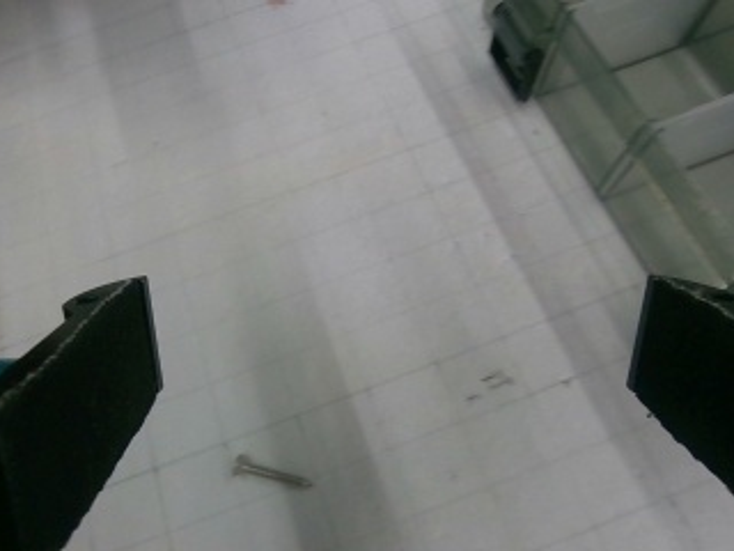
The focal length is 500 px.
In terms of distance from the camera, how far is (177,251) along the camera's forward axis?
181 millimetres

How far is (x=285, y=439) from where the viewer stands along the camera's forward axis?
0.512 feet

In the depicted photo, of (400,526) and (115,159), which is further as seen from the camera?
(115,159)

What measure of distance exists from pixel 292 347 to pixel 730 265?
0.410 feet

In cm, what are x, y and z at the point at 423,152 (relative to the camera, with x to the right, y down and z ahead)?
(2.1, -4.7, 19.1)

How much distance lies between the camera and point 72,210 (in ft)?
0.62

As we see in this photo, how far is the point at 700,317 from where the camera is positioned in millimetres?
79

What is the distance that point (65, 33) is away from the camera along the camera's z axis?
0.22 metres

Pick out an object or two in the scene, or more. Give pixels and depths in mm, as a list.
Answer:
- small silver metal screw (271, 471): 151 mm

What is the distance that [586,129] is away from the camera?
0.554 feet

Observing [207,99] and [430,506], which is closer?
[430,506]

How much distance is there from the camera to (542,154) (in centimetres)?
18.8

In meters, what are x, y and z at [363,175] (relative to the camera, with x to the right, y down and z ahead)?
(-0.002, -0.038, 0.188)

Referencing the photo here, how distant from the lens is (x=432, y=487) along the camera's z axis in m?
0.15

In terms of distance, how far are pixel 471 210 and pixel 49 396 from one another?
149 mm

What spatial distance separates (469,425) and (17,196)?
0.19m

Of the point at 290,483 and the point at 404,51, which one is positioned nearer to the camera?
the point at 290,483
